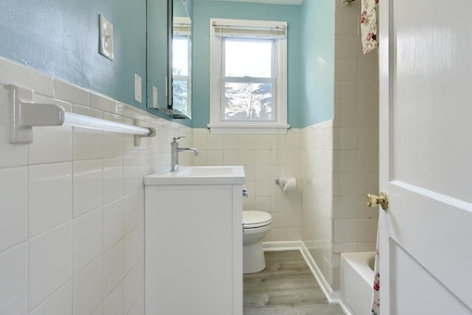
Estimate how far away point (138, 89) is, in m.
1.12
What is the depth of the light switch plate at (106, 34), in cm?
83.0
